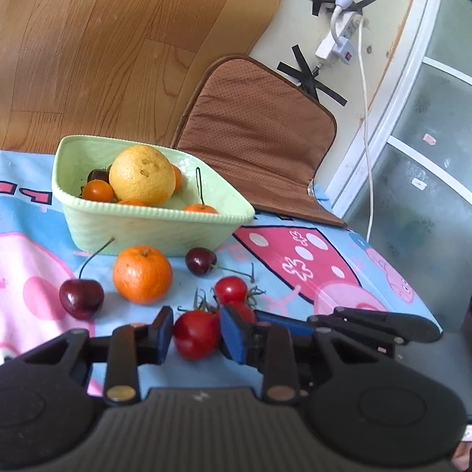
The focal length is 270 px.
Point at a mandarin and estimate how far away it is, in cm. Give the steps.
Location: (142, 274)
Opposite edges: (113, 265), (171, 284)
Size in the image = sqrt((171 - 113)^2 + (284 - 265)^2) = 61 px
Physical size ≈ 4.0 cm
Depth = focal length * physical size / size in the image = 270 * 4.0 / 61 = 17.7 cm
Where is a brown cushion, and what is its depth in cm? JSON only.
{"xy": [260, 149], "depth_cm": 51.2}
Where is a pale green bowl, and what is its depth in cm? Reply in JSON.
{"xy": [154, 229], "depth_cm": 19.2}
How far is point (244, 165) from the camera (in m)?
0.519
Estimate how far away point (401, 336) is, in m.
0.134
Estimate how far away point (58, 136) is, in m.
0.353
